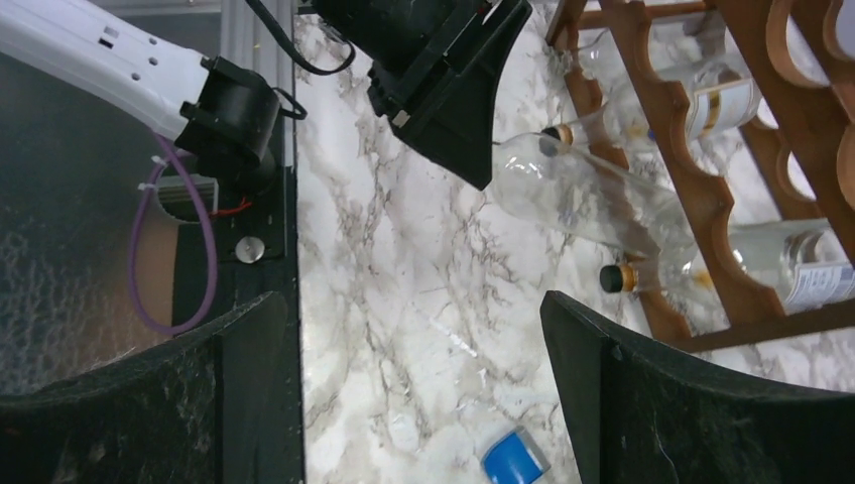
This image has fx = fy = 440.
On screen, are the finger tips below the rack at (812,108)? Yes.
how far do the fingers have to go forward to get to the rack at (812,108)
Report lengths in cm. About 14.6 centimetres, forward only.
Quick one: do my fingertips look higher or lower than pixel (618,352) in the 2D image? The fingertips are higher in the 2D image.
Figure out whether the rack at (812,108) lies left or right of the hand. Easy: right.
